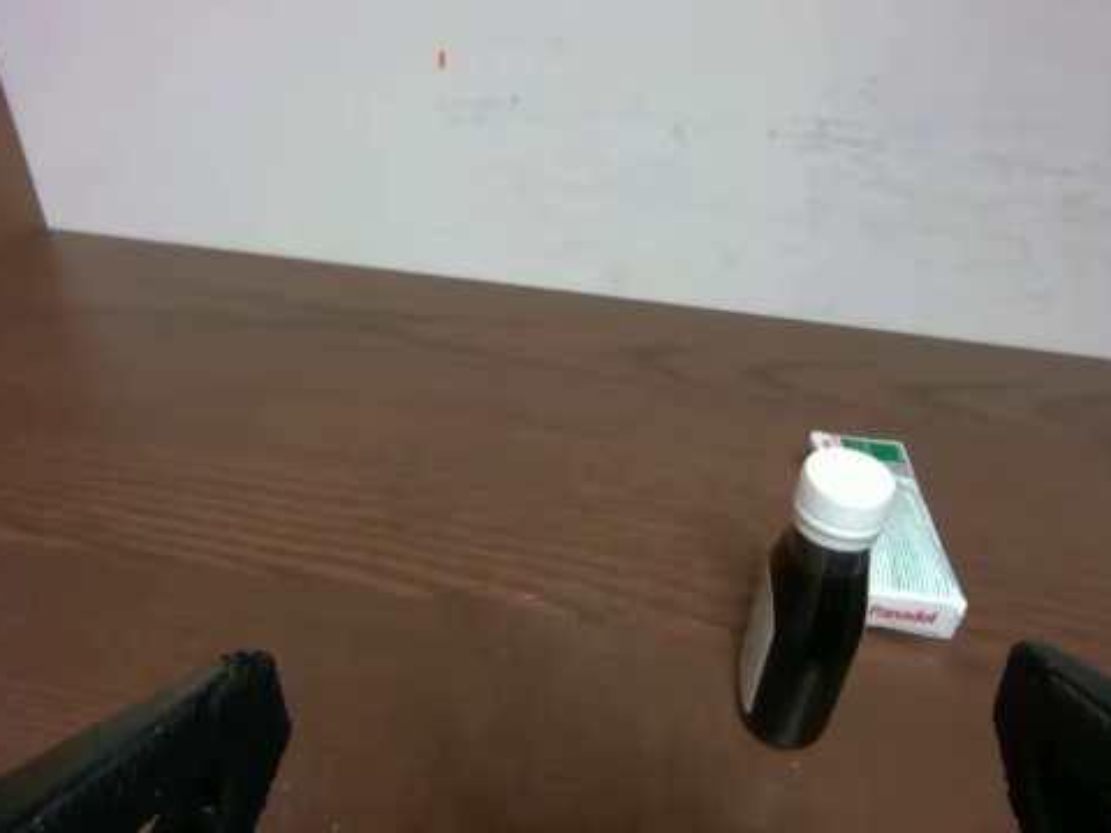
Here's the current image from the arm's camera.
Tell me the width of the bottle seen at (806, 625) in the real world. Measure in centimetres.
3.5
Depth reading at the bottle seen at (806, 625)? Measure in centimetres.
24.7
